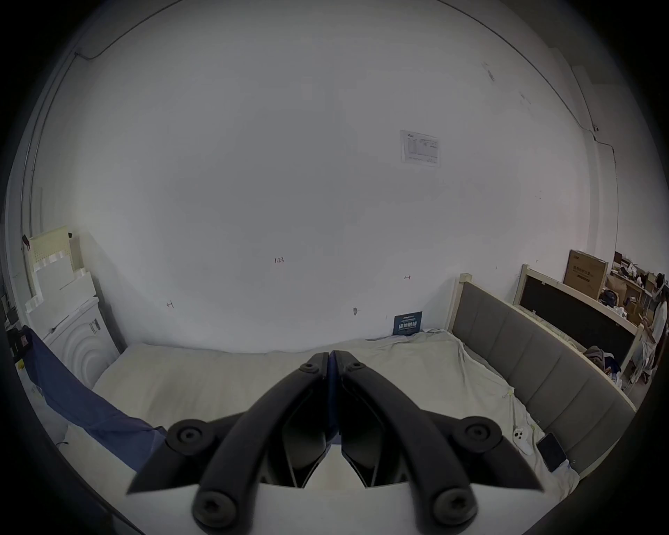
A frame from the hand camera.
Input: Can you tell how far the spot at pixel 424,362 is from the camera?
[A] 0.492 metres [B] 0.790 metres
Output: [B]
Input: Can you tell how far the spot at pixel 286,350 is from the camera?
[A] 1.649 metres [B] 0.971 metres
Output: [B]
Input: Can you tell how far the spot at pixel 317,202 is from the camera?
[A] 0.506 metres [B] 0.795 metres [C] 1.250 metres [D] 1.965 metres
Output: [B]
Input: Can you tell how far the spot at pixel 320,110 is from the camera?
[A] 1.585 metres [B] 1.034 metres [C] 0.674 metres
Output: [C]
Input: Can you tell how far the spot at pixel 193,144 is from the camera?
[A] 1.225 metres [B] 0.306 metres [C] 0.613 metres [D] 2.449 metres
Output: [C]
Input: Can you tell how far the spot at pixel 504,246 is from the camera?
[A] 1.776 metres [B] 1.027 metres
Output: [B]
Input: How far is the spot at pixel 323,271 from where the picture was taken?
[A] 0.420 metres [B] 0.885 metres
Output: [B]
